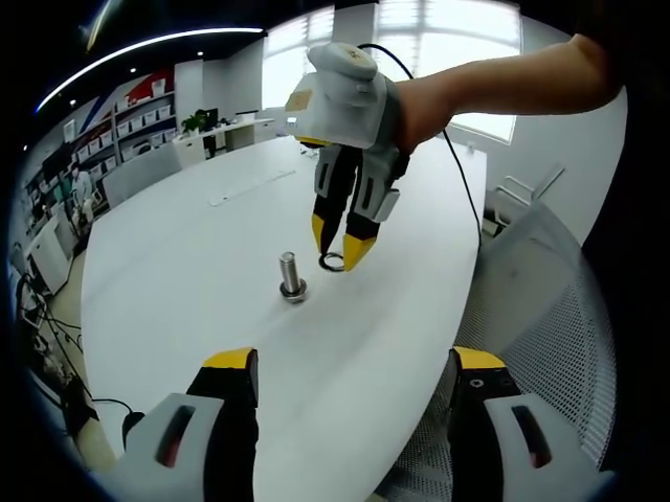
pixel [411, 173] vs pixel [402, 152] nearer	pixel [402, 152]
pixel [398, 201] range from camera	0.531 meters
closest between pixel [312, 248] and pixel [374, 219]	pixel [374, 219]
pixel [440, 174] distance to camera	0.768 meters
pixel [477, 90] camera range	0.136 meters
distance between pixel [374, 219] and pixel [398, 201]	0.372 meters
